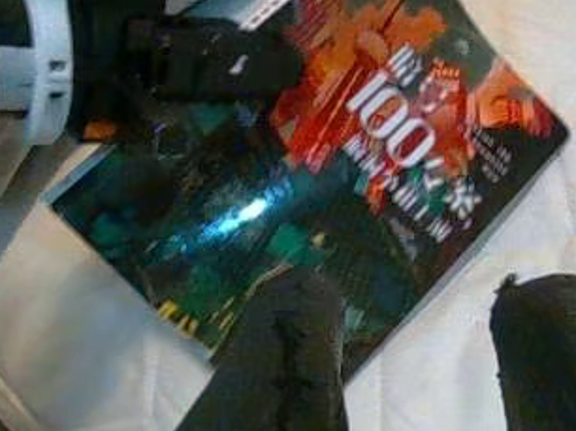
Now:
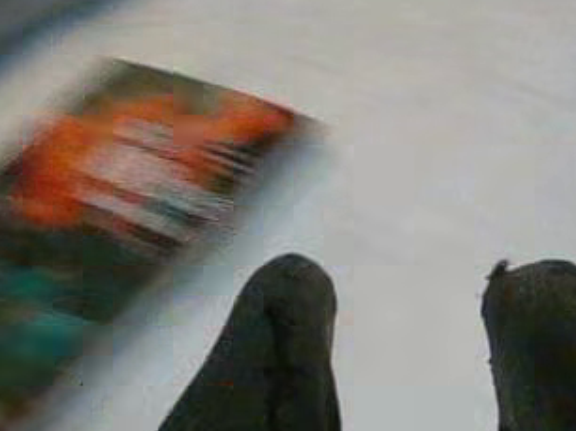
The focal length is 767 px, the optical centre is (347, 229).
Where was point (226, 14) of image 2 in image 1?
out of view
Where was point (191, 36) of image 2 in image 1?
out of view
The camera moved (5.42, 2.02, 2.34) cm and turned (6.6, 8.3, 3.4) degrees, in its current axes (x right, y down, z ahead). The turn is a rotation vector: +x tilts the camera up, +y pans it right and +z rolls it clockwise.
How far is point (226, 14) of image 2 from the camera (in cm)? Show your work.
Same point in image 1: out of view, so can't triangulate
Depth ≈ 51.4 cm
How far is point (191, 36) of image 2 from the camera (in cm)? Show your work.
Same point in image 1: out of view, so can't triangulate
Depth ≈ 50.2 cm
